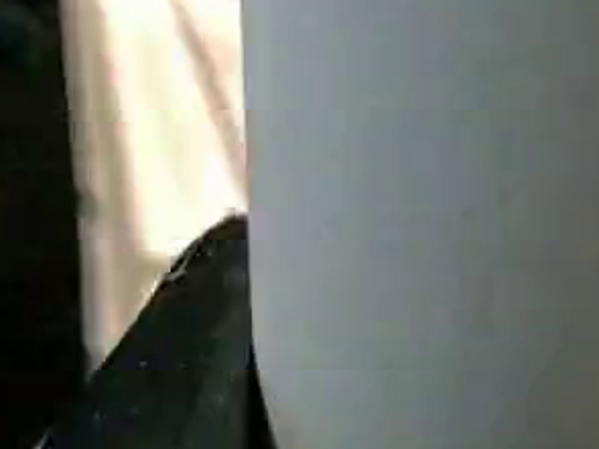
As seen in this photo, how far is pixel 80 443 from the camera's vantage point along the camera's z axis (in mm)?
62

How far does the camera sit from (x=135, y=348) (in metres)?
0.071

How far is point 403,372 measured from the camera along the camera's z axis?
0.061m

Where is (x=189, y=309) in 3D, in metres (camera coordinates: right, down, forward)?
(-0.010, 0.008, 0.074)

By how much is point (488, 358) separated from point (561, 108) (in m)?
0.020

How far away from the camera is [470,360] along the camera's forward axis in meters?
0.059

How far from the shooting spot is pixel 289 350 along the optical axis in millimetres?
67

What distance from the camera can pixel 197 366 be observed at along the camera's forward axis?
68 millimetres

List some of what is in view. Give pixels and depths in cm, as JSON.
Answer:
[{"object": "tube", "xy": [508, 92], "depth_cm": 4.9}]

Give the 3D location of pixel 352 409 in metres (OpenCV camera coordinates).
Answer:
(0.004, 0.015, 0.065)

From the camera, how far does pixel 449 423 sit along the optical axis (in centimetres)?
6.2

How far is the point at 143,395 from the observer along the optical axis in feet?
0.216

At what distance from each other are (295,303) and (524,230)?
0.79 inches
